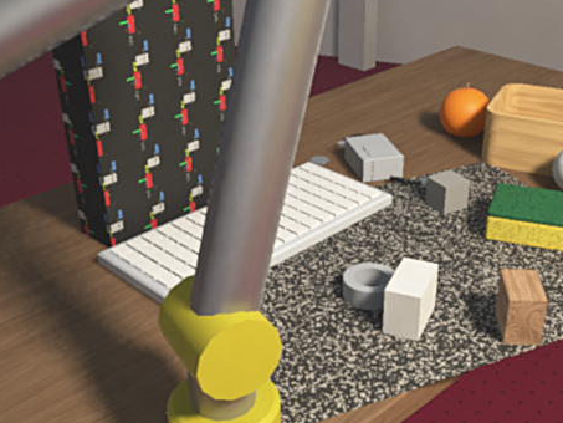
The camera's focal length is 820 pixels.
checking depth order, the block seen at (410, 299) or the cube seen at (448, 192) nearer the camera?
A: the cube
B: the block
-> B
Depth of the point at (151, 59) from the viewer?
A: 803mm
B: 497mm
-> A
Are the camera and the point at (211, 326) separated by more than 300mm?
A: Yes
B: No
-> A
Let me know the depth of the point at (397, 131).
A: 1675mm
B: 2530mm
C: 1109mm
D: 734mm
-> C
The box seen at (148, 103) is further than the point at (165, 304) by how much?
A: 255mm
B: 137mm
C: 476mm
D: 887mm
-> A
